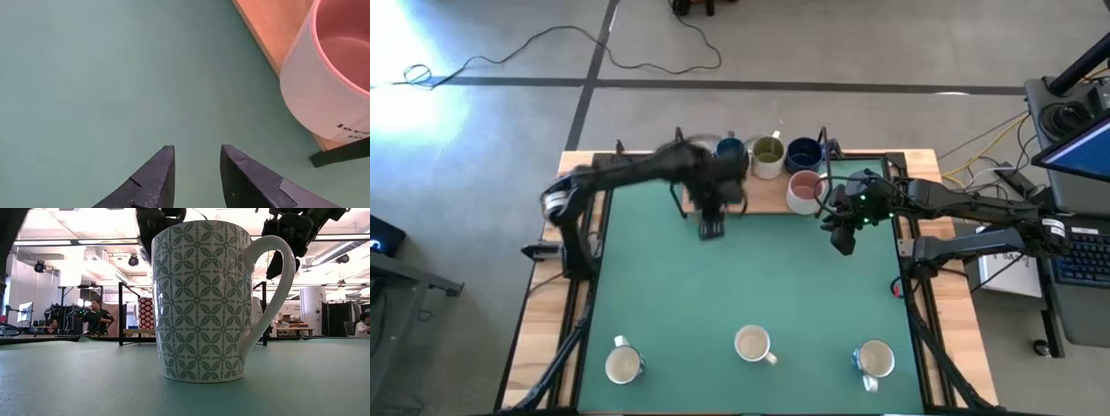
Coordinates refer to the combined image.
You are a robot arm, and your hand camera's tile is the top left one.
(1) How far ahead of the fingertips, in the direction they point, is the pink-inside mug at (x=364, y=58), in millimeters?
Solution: 124 millimeters ahead.
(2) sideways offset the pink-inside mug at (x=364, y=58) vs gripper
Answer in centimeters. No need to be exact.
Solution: Looks like 14 centimeters to the right.
